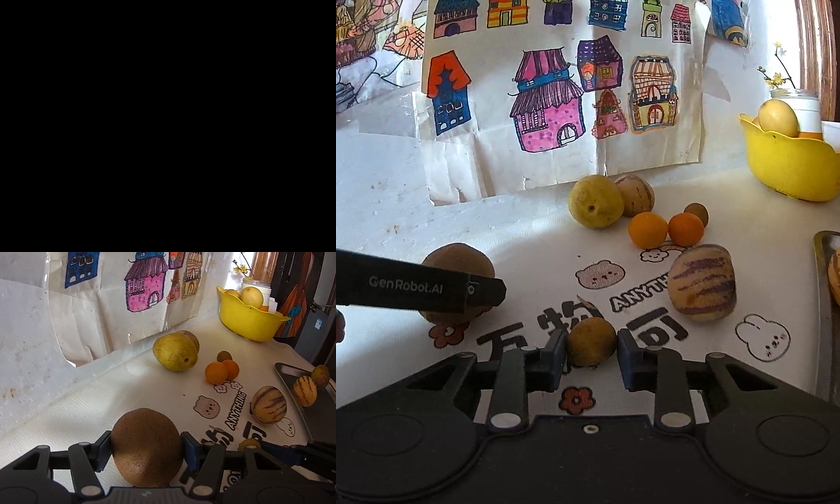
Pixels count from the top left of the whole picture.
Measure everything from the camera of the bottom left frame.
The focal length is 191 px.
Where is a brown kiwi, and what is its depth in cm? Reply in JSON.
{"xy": [146, 446], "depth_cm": 11.7}
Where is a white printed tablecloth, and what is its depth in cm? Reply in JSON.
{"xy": [83, 406], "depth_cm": 19.6}
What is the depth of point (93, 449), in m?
0.102
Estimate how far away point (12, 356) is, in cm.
13.0
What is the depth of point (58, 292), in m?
0.136
